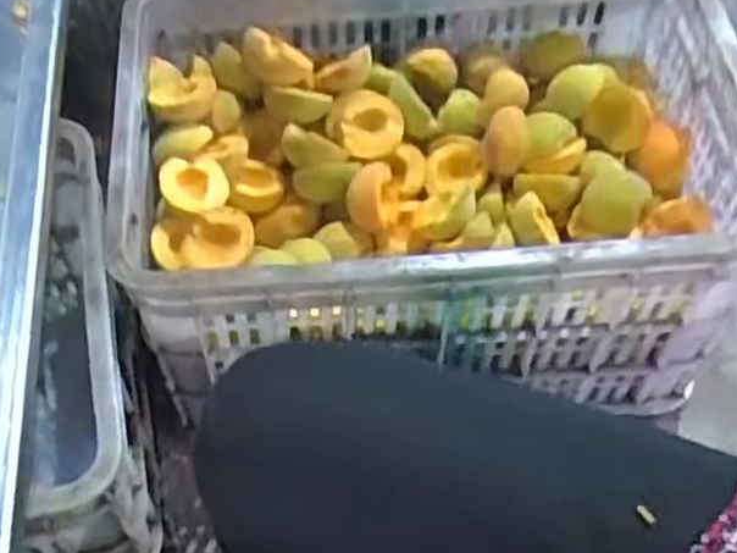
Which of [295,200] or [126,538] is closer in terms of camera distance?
[126,538]

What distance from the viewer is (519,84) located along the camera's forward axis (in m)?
0.970

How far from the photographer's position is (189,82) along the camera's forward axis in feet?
2.843

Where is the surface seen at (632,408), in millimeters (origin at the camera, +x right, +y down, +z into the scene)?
(263, 133, 929)

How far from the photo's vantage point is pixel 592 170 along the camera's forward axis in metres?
0.896

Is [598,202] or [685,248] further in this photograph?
[598,202]

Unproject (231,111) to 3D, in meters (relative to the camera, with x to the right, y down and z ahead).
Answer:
(-0.133, -0.159, 0.878)

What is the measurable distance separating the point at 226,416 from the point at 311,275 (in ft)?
0.983

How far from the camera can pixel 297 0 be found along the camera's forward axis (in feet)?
2.977

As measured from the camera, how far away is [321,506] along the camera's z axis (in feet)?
1.280

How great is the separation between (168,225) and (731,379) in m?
0.577

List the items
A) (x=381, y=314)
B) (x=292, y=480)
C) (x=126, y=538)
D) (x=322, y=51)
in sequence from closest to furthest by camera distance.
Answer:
(x=292, y=480) → (x=126, y=538) → (x=381, y=314) → (x=322, y=51)

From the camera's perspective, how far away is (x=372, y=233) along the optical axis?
857 mm

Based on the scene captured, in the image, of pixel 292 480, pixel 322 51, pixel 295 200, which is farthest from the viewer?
pixel 322 51

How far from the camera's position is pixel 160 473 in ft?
2.694

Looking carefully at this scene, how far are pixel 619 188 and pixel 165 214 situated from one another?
419 mm

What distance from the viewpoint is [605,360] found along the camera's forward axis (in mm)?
856

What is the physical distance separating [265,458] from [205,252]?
16.09 inches

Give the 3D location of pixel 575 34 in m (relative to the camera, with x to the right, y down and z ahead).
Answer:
(0.228, -0.268, 1.059)

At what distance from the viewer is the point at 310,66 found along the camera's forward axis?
887 mm

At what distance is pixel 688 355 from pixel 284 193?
15.81 inches

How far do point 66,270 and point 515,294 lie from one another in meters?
0.445

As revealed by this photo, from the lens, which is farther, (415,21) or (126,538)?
(415,21)
